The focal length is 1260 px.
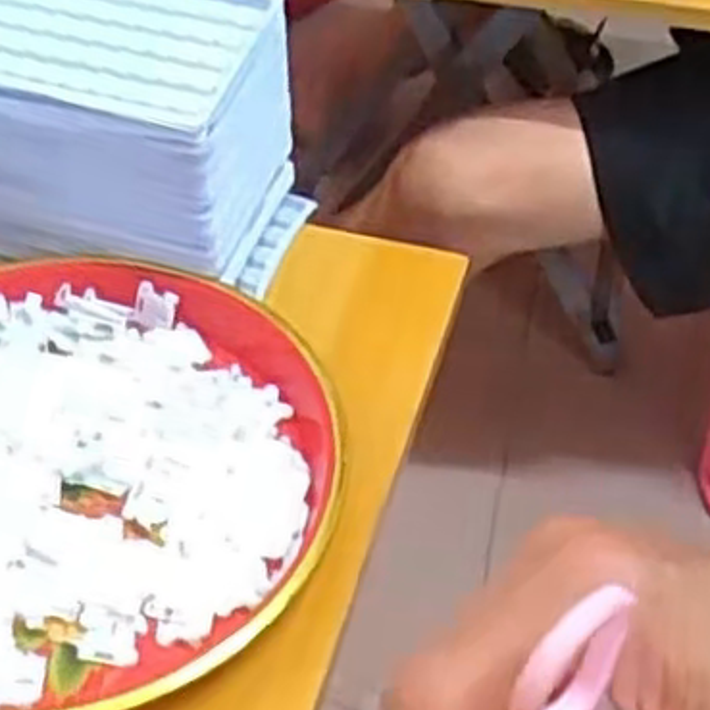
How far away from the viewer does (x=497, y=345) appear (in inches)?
45.99

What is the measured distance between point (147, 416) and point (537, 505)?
621 millimetres

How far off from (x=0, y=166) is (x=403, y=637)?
0.604 metres

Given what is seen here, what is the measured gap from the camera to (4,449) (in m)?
0.495

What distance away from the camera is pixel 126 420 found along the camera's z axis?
50.9 centimetres

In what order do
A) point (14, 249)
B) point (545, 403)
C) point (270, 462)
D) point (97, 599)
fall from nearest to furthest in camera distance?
point (97, 599) → point (270, 462) → point (14, 249) → point (545, 403)

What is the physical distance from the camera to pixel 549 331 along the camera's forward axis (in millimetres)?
1162

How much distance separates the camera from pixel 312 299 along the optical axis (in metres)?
0.711

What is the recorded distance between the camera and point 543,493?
107.6 centimetres

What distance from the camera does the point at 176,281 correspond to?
1.775 ft

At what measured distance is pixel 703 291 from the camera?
0.926 meters

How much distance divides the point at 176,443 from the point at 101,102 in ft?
0.447

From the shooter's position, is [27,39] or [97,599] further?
[27,39]

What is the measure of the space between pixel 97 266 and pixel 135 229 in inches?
1.17

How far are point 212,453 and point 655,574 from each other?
0.275 meters

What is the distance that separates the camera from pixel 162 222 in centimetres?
52.4

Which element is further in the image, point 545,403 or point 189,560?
point 545,403

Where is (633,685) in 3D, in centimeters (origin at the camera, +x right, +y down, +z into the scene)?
(5.4, 6.4, 24.3)

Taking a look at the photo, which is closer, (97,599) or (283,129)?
(97,599)

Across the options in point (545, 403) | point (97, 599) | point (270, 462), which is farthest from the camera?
point (545, 403)

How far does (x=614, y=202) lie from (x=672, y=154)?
5.3 centimetres

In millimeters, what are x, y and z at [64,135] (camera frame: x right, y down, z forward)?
(-115, -87, 499)

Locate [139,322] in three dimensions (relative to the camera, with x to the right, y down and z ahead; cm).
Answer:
(-9.3, -1.4, 54.5)
